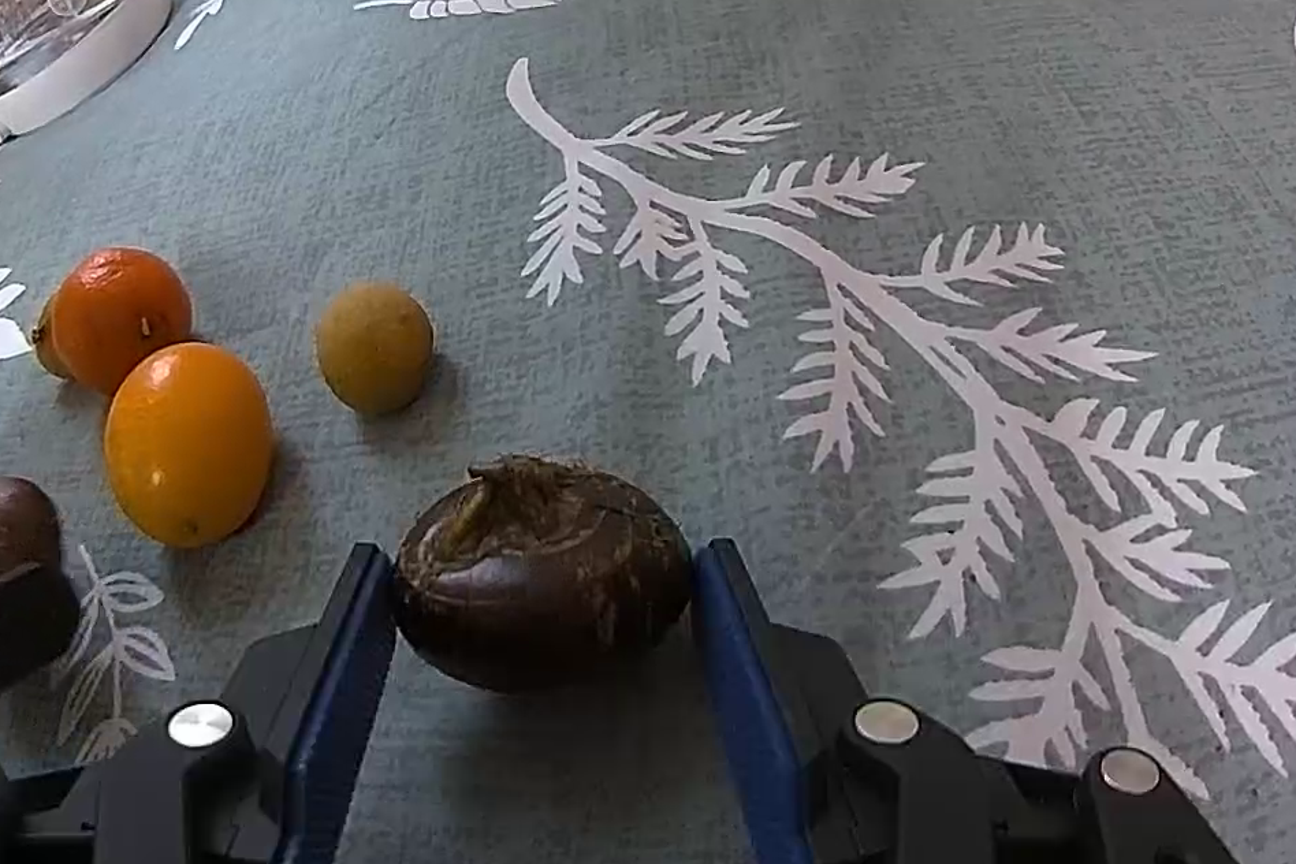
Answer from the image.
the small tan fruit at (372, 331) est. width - 1.0 in.
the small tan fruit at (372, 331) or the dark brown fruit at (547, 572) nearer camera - The dark brown fruit.
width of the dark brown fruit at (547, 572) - 1.6 in.
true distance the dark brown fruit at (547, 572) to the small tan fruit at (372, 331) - 3.2 in.
